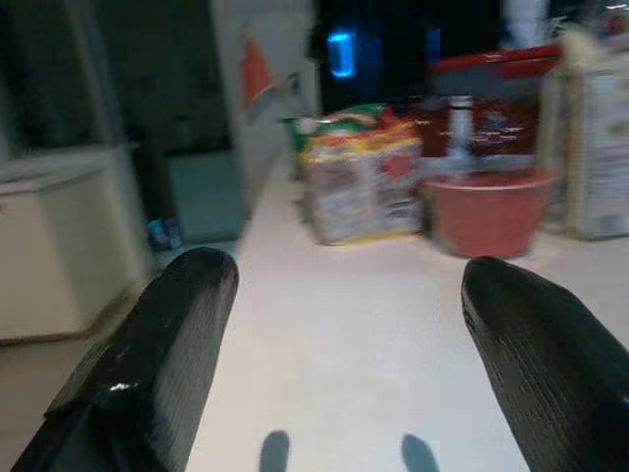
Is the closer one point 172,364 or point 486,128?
point 172,364

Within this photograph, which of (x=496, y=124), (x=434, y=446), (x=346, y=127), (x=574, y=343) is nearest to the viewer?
(x=574, y=343)

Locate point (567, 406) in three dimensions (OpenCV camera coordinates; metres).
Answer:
(0.039, 0.027, 0.063)

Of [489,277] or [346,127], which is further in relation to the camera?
[346,127]

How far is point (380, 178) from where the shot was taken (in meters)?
0.473

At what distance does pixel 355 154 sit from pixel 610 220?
0.917ft

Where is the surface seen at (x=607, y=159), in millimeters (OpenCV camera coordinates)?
(289, -76, 400)

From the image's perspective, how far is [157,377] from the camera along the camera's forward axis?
0.061 metres

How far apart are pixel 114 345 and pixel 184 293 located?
1.5cm

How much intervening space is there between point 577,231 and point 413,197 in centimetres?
17.8

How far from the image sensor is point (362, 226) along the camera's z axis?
48.8 centimetres

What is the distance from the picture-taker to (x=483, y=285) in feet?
0.303

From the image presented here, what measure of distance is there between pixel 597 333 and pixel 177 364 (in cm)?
6.9

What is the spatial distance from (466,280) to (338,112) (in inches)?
19.32

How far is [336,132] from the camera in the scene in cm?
52.4

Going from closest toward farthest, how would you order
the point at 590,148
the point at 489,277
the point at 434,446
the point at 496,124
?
the point at 489,277, the point at 434,446, the point at 590,148, the point at 496,124

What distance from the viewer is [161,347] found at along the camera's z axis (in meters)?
0.063

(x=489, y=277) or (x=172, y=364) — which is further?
(x=489, y=277)

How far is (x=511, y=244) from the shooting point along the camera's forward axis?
40.3 centimetres

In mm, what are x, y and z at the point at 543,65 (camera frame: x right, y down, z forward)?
(257, -195, 455)

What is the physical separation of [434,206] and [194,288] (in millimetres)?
392

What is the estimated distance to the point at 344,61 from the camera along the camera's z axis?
1.902 feet

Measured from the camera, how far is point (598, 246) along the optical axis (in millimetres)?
417
